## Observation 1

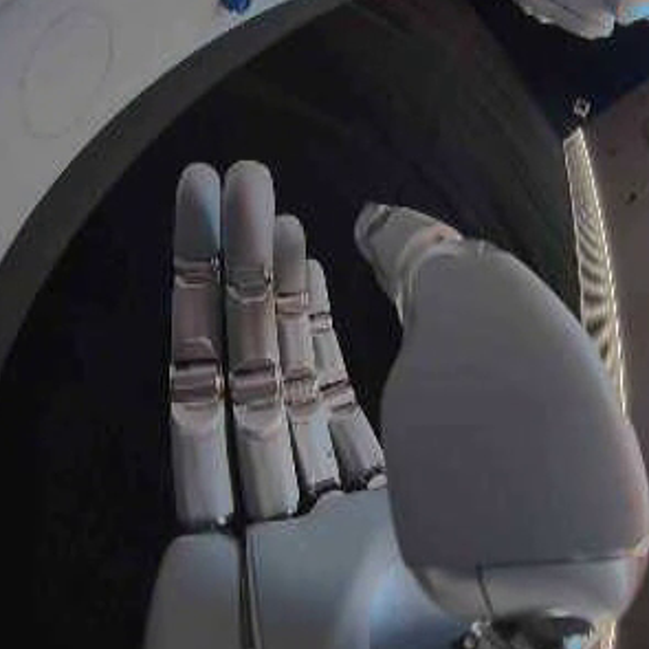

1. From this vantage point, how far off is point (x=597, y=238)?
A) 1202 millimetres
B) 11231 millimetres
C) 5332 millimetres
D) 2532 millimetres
A
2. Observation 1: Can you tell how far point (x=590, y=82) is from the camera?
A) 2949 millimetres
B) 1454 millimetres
B
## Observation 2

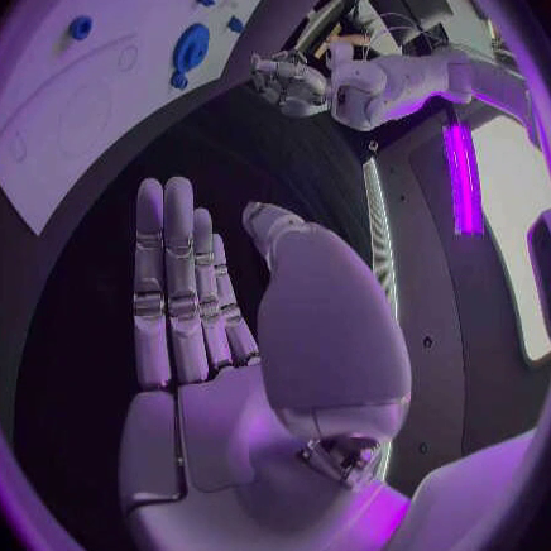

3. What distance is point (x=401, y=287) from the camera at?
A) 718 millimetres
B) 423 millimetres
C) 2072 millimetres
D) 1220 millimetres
D
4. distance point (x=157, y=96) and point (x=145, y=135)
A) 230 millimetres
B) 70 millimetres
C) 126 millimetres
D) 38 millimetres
B
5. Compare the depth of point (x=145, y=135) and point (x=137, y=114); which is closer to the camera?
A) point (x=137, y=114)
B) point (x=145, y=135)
A
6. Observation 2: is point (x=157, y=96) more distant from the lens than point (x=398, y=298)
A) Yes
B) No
B
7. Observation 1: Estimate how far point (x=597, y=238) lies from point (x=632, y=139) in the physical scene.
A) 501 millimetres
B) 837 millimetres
B
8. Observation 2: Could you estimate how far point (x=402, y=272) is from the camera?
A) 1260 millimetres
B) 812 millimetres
A
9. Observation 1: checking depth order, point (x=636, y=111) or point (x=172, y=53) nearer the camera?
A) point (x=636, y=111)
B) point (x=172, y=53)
B
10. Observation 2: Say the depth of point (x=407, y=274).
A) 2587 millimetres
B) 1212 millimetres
B
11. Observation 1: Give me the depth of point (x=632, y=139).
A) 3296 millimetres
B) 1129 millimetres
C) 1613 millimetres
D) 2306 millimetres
B
